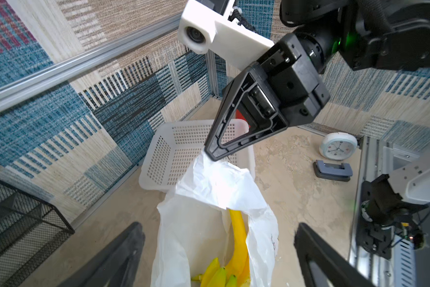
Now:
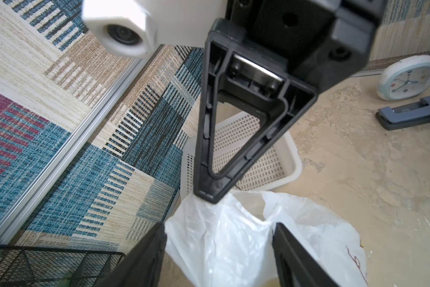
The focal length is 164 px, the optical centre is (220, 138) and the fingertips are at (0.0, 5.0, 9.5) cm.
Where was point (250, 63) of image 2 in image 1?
[263, 94]
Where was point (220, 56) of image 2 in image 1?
[249, 81]
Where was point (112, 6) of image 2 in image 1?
[201, 19]
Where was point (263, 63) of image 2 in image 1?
[269, 97]
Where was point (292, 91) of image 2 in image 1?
[276, 119]
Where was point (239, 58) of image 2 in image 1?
[259, 88]
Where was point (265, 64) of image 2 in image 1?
[270, 98]
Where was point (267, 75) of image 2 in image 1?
[268, 104]
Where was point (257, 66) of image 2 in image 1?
[265, 97]
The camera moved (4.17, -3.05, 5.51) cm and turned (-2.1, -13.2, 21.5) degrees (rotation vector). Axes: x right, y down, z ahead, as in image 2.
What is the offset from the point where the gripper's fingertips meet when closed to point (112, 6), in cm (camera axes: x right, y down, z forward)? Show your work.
Same point in image 1: (201, 19)
Lens distortion: small
Corrected for the turn = (201, 19) rotated by (2.1, 13.2, -21.5) degrees = (195, 22)
Disparity in x = 195 - 112 = 83 px
Pixels from centre = 195 - 220 = -25 px
Depth = (focal length * move right - pixels from centre * move ahead) / disparity = (164 * 4.17 - (-25) * 5.51) / 83 = (683.88 - (-137.75)) / 83 = 821.63 / 83 = 9.9 cm
Right of the camera: about -6.5 cm
Down from the camera: about -7.5 cm
Offset = (right, down, depth) - fingertips = (-6.5, -7.5, 9.9) - (0.0, 5.0, 9.5) = (-6.5, -12.5, 0.4) cm
If I closed now, would that point be between the fingertips? no
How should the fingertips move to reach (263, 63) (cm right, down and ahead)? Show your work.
Same point in image 1: (269, 97)
Lens distortion: small, but non-square pixels can throw off triangulation
Estimated depth: about 8.1 cm
Right of the camera: about 2.1 cm
Down from the camera: about -3.5 cm
Offset = (right, down, depth) - fingertips = (2.1, -3.5, 8.1) - (0.0, 5.0, 9.5) = (2.1, -8.5, -1.4) cm
If I closed now, would that point be between the fingertips? no
